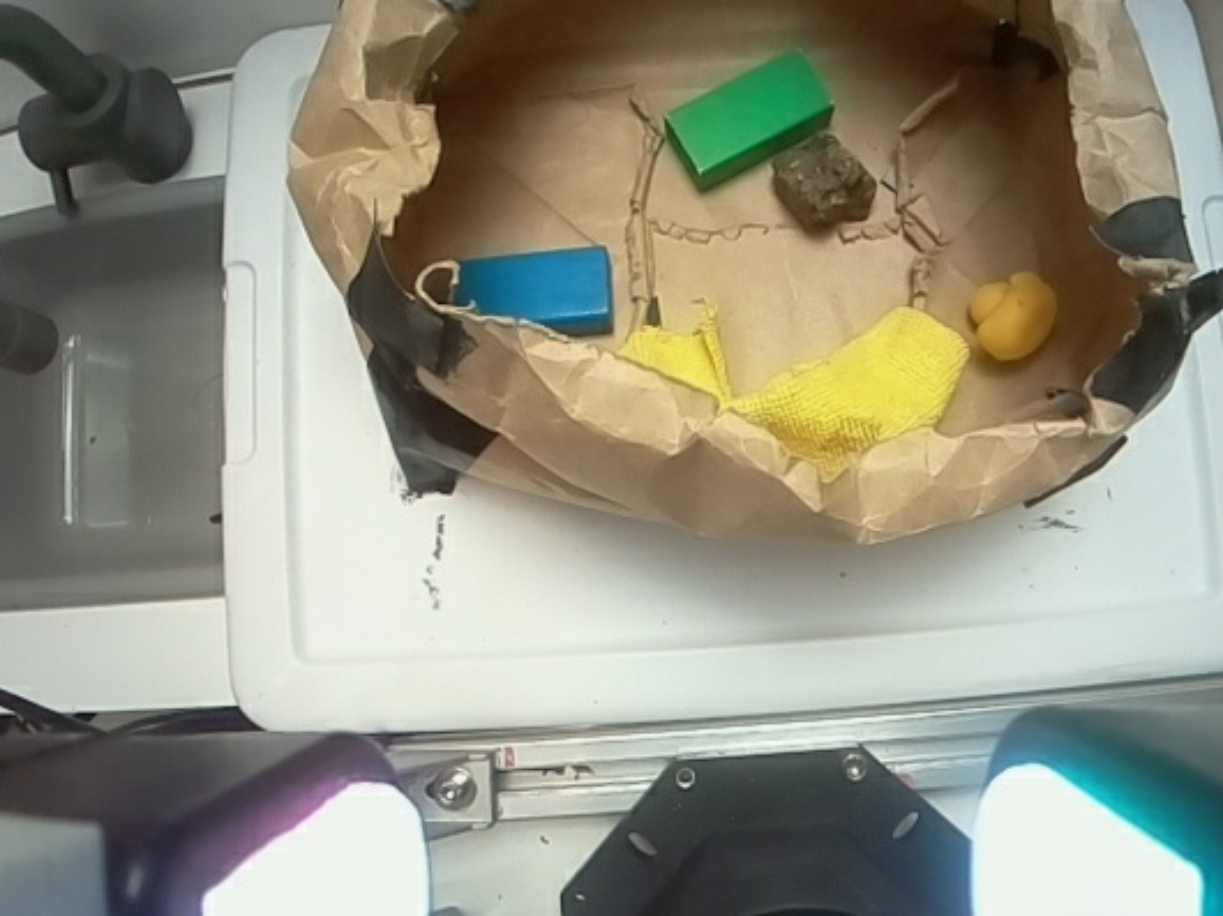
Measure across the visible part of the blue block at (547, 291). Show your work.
True span ~ 5.9 cm
Edges: (455, 291), (610, 291)
Span in pixels = 610 - 455 = 155 px
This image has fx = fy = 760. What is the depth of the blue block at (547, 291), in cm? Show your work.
Distance = focal length * true span / span in pixels = 760 * 5.9 / 155 = 28.9 cm
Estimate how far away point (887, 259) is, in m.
0.301
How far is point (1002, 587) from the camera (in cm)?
29.0
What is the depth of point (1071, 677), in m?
0.286
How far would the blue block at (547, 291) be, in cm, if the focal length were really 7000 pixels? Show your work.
Distance = focal length * true span / span in pixels = 7000 * 5.9 / 155 = 266.5 cm
